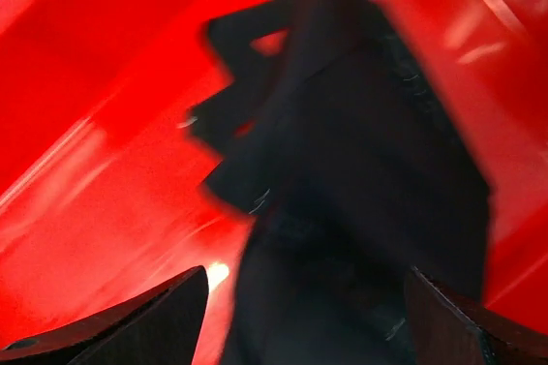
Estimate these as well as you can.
Q1. How far are the fingers' ends from the red bin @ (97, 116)? Use a full sentence.
A1. Right now, the red bin is 17.5 cm from the gripper tips.

Q2. Given the gripper's current pointing direction, how far ahead of the fingertips is the black bra? Use a full sentence.
A2. The forward offset of the black bra from the gripper's fingertips along the approach axis is 6.2 cm.

Q3. How far apart sideways are the gripper tips and the black bra, and in what direction? Use a full sentence.
A3. The left/right gap between the gripper fingers and the black bra measures 3.0 cm to the right.

